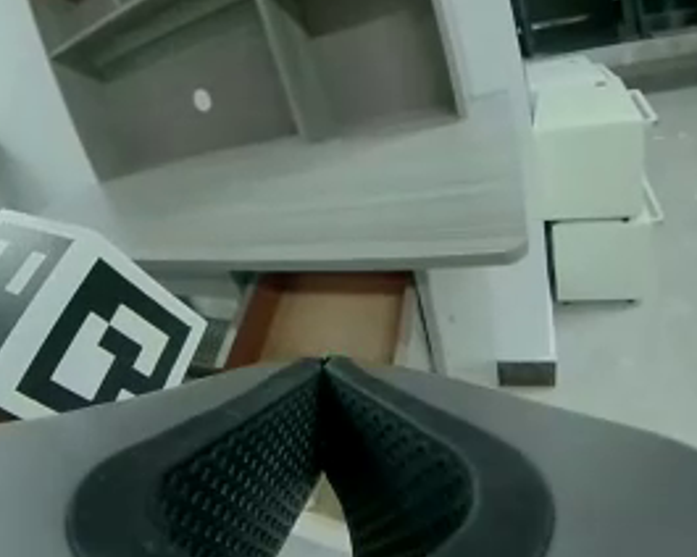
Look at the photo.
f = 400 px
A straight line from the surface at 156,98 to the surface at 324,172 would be 59.4 centimetres long.
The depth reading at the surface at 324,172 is 47.9 centimetres.
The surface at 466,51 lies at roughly 53.7 centimetres from the camera.
